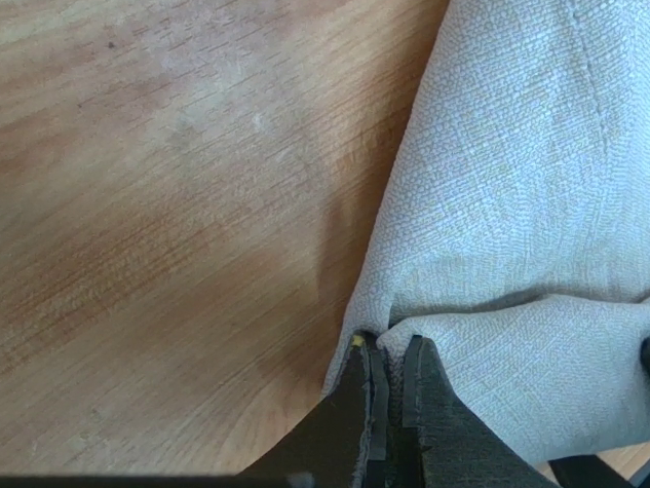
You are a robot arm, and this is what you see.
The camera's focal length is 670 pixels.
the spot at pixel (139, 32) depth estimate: 10.5 centimetres
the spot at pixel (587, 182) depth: 16.9 centimetres
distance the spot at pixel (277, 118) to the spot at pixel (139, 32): 2.8 centimetres
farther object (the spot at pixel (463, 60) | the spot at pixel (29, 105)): the spot at pixel (463, 60)
